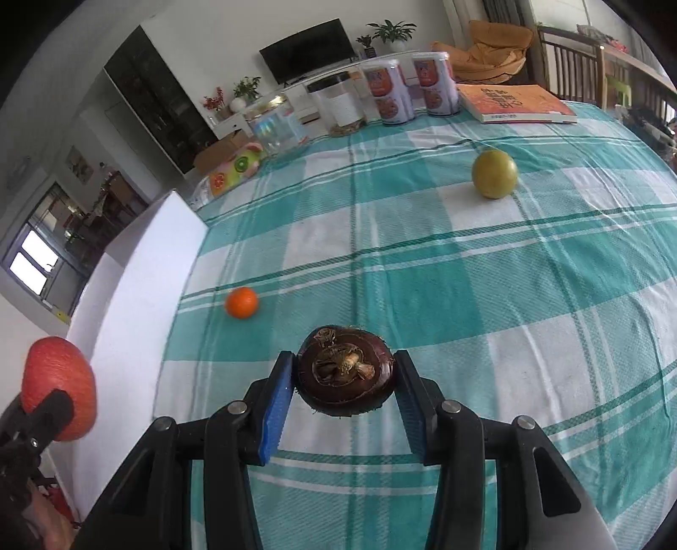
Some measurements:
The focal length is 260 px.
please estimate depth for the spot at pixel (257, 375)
Measured from the camera, the spot at pixel (257, 375) is 21.3 centimeters away.
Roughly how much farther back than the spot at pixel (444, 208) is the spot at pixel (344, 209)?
From the viewpoint, the spot at pixel (344, 209) is farther than the spot at pixel (444, 208) by approximately 5.3 centimeters.
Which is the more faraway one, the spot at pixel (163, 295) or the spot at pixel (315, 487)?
Between the spot at pixel (163, 295) and the spot at pixel (315, 487), the object deeper in the scene is the spot at pixel (163, 295).
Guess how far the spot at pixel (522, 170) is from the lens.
From the lens, the spot at pixel (522, 170) is about 22.9 centimeters away.
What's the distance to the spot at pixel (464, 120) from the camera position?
In this image, the depth of the spot at pixel (464, 120) is roughly 32.8 centimeters.
